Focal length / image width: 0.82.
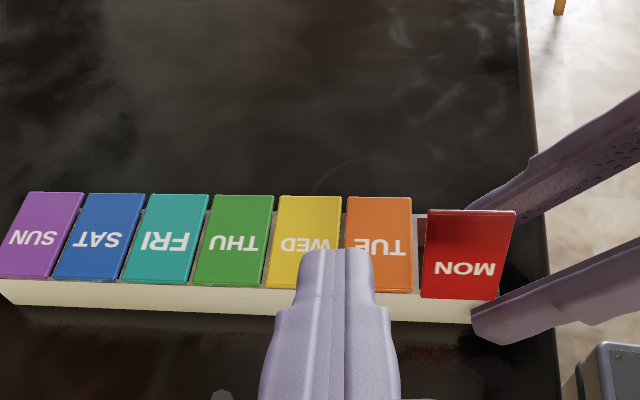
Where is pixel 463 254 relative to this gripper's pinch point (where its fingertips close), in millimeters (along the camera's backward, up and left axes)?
(-14, 4, -44)

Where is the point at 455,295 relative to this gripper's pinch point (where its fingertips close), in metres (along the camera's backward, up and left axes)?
(-0.029, -0.013, -0.045)

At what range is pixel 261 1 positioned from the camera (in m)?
0.379

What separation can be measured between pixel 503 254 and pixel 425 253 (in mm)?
26

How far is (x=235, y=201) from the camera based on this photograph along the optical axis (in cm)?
23.4

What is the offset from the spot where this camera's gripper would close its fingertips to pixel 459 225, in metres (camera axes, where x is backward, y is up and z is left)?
(-0.005, 0.015, -0.040)

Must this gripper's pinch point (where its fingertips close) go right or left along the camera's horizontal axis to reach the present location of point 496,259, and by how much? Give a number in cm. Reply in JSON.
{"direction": "right", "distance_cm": 5.5}

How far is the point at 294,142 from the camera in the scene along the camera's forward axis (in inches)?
11.45

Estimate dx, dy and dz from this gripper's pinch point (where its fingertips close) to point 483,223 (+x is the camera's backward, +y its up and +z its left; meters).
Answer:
(-0.003, 0.015, -0.047)

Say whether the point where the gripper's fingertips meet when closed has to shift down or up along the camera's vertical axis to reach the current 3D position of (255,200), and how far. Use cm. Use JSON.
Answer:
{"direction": "up", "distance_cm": 2.3}

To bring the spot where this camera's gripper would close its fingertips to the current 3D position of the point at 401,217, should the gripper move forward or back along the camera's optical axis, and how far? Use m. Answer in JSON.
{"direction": "forward", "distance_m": 0.054}

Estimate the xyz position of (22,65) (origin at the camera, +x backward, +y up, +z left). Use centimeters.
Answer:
(-35.7, 9.1, 20.1)

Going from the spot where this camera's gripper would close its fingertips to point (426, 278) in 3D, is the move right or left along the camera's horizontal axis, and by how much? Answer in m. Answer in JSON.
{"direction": "right", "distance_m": 0.033}

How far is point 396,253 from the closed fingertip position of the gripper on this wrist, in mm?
50

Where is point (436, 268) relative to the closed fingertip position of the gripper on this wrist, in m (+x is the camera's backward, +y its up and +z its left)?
(-0.020, -0.001, -0.036)

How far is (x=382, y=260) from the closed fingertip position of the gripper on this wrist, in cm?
4.7

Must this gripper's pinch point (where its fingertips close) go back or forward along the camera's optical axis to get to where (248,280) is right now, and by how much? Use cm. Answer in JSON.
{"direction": "forward", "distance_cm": 4.2}

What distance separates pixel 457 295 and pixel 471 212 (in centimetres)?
4.2

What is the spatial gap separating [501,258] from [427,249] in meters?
0.025

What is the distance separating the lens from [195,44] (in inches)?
13.96
